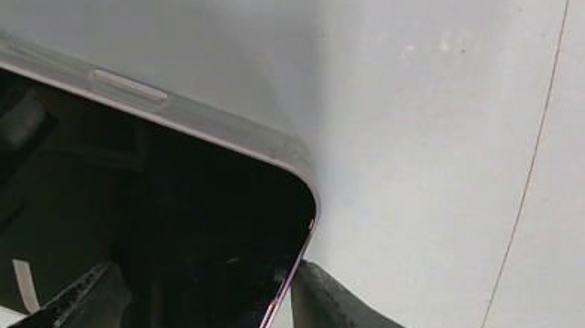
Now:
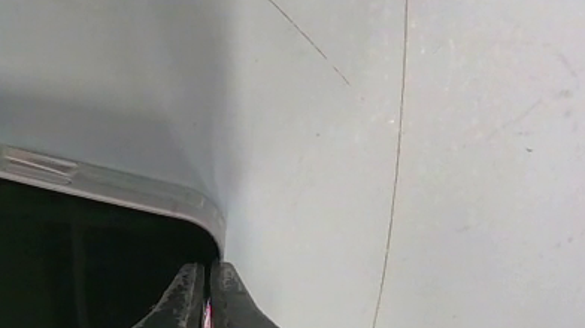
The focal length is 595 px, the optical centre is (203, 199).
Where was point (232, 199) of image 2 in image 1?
[355, 124]
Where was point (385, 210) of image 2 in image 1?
[529, 143]
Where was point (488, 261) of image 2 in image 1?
out of view
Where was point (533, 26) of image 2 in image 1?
out of view
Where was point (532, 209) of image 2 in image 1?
out of view
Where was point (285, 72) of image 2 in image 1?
out of view
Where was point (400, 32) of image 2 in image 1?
out of view
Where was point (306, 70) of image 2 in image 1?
out of view
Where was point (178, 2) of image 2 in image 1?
out of view
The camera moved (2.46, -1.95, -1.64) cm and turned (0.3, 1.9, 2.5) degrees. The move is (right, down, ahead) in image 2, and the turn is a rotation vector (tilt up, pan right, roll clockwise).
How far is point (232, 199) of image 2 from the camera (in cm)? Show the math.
Match in image 1: (355, 124)
Lens distortion: small
With the camera's turn undone = (355, 124) rotated by (-0.3, -1.9, -2.5) degrees = (331, 122)
Disparity in x = 331 - 232 = 99 px
Pixels from centre = 331 - 203 = 128 px
Depth = (focal length * move right - pixels from centre * move ahead) / disparity = (595 * 2.46 - 128 * (-1.64)) / 99 = (1463.7 - (-209.92)) / 99 = 1673.62 / 99 = 16.9 cm
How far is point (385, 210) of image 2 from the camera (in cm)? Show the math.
Match in image 1: (529, 143)
Lens distortion: small
With the camera's turn undone = (529, 143) rotated by (-0.3, -1.9, -2.5) degrees = (501, 134)
Disparity in x = 501 - 385 = 116 px
Pixels from centre = 501 - 203 = 298 px
Depth = (focal length * move right - pixels from centre * move ahead) / disparity = (595 * 2.46 - 298 * (-1.64)) / 116 = (1463.7 - (-488.72)) / 116 = 1952.42 / 116 = 16.8 cm
